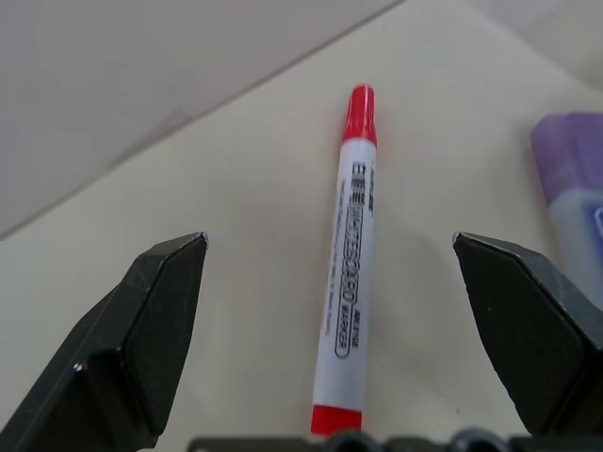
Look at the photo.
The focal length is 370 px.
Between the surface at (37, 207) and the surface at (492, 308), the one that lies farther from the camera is the surface at (37, 207).
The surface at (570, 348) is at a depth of sixty-one millimetres.
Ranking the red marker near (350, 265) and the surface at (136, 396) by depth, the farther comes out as the red marker near (350, 265).
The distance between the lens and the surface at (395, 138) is one hundred fifty-one millimetres.
